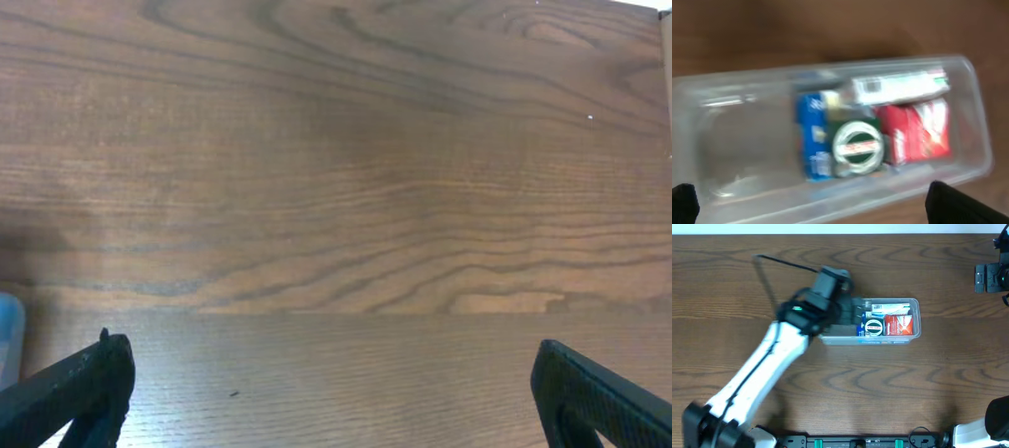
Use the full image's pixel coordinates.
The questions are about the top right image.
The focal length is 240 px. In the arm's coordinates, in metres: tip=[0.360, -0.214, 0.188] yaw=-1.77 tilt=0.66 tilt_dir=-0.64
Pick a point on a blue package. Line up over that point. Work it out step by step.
Blue package: at (810, 136)
Spot straight below the gripper: (751, 159)
Offset right in the image ~ 0.061 m
Offset up in the image ~ 0.028 m
Image right, in the arm's axes = (cos(yaw), sin(yaw)) = (cos(-1.77), sin(-1.77)) = (-0.198, -0.980)
Image up, in the arm's axes = (-sin(yaw), cos(yaw)) = (0.980, -0.198)
Move = offset right * image right + offset up * image up = 0.061 * (-0.198, -0.980) + 0.028 * (0.980, -0.198) = (0.015, -0.065) m
New position = tip + move = (0.360, -0.214) + (0.015, -0.065) = (0.375, -0.279) m
Distance to move = sqrt(0.015**2 + (-0.065)**2) = 0.067 m
Lined up before the move (within 0.02 m)? 0.067 >= 0.02, so no
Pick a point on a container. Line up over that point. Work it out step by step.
Container: at (678, 124)
Spot straight below the gripper: (751, 159)
Offset right in the image ~ -0.081 m
Offset up in the image ~ 0.039 m
Image right, in the arm's axes = (cos(yaw), sin(yaw)) = (cos(-1.77), sin(-1.77)) = (-0.198, -0.980)
Image up, in the arm's axes = (-sin(yaw), cos(yaw)) = (0.980, -0.198)
Move = offset right * image right + offset up * image up = -0.081 * (-0.198, -0.980) + 0.039 * (0.980, -0.198) = (0.054, 0.072) m
New position = tip + move = (0.360, -0.214) + (0.054, 0.072) = (0.414, -0.142) m
Distance to move = sqrt(0.054**2 + 0.072**2) = 0.090 m
Lined up before the move (within 0.02 m)? 0.090 >= 0.02, so no
